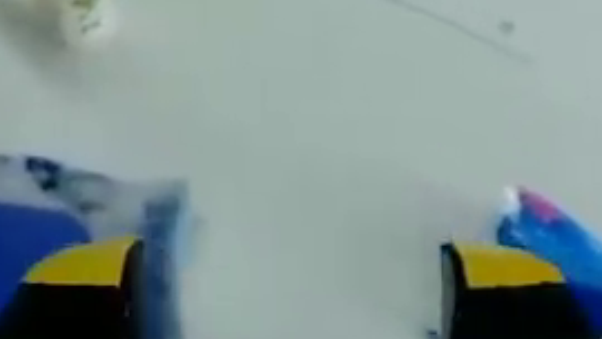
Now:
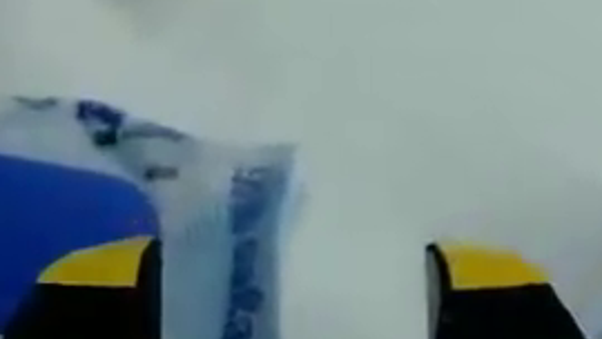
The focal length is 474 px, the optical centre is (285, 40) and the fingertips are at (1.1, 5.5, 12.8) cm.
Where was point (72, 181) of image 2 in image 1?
[26, 216]
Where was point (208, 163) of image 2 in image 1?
[126, 198]
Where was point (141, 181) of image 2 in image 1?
[78, 214]
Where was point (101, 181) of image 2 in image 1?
[49, 215]
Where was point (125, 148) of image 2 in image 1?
[65, 190]
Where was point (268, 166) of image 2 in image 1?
[168, 198]
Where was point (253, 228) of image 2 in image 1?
[161, 244]
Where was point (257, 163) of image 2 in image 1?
[160, 196]
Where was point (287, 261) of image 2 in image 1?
[185, 267]
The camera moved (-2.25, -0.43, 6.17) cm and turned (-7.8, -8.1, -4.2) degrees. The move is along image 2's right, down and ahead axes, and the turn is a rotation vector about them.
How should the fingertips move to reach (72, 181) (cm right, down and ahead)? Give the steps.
In image 1: (26, 216)
Lens distortion: too large to triangulate
Depth by eye: about 16.7 cm
Right of the camera: about -8.4 cm
Down from the camera: about 5.6 cm
From the fingertips = (right, down, depth) - fingertips = (-8.4, 5.6, 16.7) - (1.1, 5.5, 12.8) = (-9.5, 0.1, 3.9) cm
Between the fingers? no
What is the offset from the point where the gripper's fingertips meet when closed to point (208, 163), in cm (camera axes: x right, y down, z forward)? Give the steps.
In image 1: (126, 198)
Lens distortion: too large to triangulate
Depth by eye: about 18.2 cm
Right of the camera: about -3.0 cm
Down from the camera: about 4.9 cm
From the fingertips = (right, down, depth) - fingertips = (-3.0, 4.9, 18.2) - (1.1, 5.5, 12.8) = (-4.1, -0.6, 5.4) cm
Between the fingers? no
